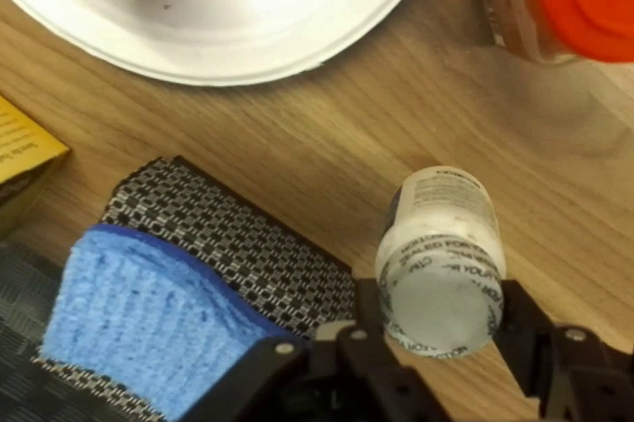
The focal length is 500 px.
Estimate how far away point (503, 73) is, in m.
0.22
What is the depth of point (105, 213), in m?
0.20
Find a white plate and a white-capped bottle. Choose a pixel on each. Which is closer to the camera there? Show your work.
White plate: at (218, 42), depth: about 20.8 cm
White-capped bottle: at (441, 259), depth: about 15.1 cm
Comparison: 15.1 < 20.8
Closer: white-capped bottle
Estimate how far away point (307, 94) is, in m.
0.23
